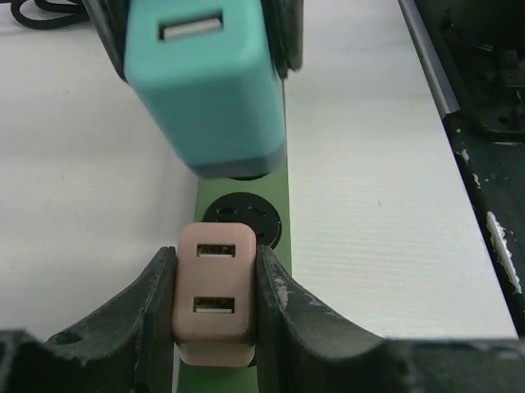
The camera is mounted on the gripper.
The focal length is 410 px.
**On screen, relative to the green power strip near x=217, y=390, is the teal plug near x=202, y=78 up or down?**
Up.

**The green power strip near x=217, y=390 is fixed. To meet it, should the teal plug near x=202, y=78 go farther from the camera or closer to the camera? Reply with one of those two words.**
Farther.

